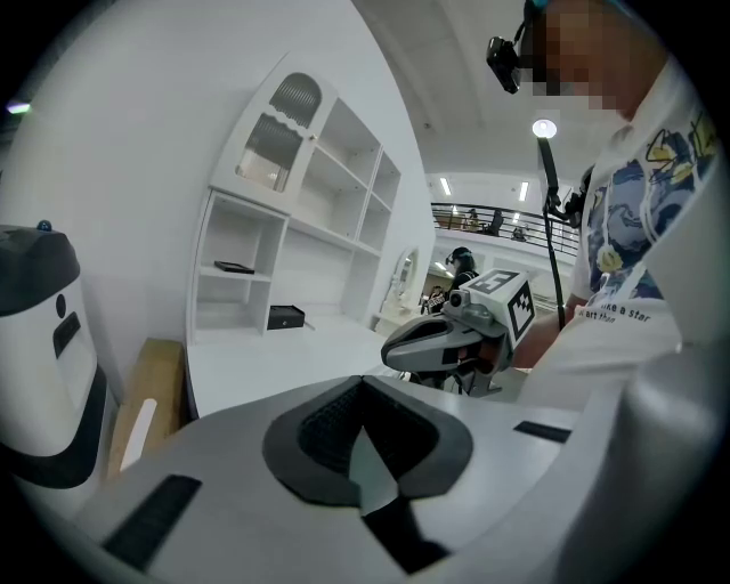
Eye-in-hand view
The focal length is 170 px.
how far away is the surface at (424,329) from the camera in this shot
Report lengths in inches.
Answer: 7.5 inches
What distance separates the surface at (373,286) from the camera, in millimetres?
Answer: 1154 millimetres
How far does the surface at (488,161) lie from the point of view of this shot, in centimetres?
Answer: 341.8 centimetres
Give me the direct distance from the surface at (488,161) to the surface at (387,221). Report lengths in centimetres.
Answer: 502.5 centimetres
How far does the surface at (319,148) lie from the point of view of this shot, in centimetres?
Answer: 56.3 centimetres
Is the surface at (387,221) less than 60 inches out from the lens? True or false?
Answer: true
